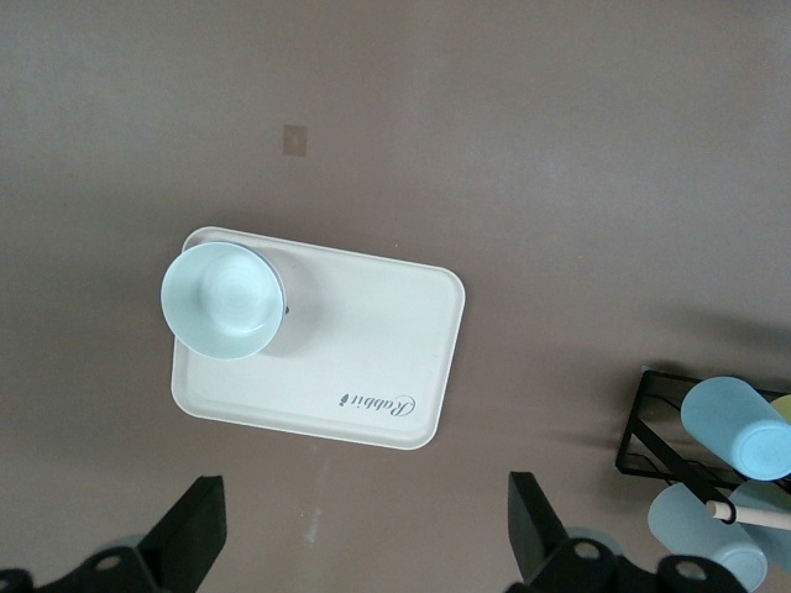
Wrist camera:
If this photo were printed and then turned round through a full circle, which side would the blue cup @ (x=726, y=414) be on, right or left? Right
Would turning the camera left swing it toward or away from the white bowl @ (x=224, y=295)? Toward
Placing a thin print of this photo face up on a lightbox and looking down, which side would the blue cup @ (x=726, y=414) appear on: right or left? Right
